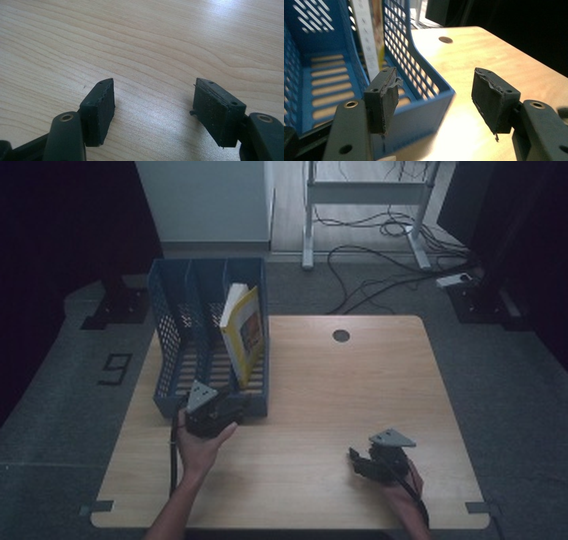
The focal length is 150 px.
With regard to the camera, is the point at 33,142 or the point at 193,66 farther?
the point at 193,66

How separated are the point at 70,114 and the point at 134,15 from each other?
134 mm

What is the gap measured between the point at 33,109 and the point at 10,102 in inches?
0.82

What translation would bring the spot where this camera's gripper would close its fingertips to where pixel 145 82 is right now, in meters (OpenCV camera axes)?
(-0.006, -0.005, 0.009)

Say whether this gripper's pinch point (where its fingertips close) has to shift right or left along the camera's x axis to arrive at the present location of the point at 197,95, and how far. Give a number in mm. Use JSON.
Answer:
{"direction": "right", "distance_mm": 25}

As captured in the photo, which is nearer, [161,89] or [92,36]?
[161,89]

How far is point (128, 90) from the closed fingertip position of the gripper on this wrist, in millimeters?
20

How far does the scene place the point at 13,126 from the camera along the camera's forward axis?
104 mm

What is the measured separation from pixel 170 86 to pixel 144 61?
0.033 meters

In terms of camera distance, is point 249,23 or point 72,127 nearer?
point 72,127

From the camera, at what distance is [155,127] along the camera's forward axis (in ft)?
0.338

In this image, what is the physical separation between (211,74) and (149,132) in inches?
2.84

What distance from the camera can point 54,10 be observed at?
17.0cm

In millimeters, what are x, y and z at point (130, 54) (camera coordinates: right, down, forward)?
(-11, -24, 136)

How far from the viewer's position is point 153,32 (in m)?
0.151

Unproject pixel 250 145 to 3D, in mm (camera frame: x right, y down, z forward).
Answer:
(46, 27, 60)

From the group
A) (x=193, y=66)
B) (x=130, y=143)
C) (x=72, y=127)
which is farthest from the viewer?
(x=193, y=66)

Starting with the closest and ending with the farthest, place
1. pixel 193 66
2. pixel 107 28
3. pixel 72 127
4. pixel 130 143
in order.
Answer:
pixel 72 127
pixel 130 143
pixel 193 66
pixel 107 28

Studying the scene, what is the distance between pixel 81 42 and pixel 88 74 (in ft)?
0.129

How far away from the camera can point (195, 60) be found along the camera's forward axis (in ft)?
0.432

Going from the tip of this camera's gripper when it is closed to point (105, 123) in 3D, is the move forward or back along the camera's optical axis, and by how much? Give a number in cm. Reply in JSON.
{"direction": "back", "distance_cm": 3.7}

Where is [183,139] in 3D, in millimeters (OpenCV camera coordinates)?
(28, 40, 99)

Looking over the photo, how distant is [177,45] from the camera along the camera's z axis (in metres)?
0.141

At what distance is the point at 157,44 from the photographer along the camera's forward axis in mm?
141

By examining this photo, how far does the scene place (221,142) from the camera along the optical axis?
0.069 meters

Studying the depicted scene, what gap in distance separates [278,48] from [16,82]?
23.9 centimetres

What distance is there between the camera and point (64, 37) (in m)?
0.148
